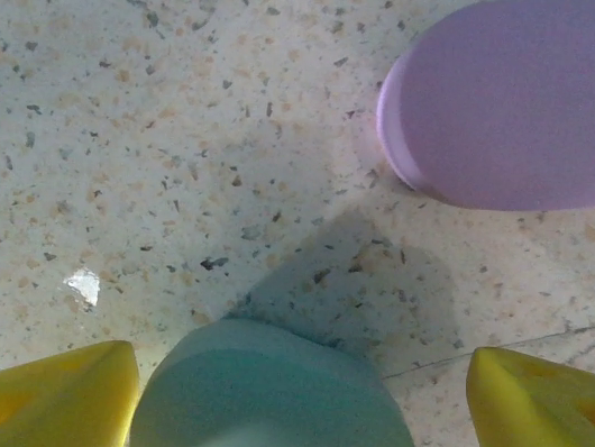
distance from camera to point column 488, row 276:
11.1 centimeters
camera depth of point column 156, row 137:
10.2 centimeters
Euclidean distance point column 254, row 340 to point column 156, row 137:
5.2 centimeters
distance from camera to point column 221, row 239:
10.6 centimeters
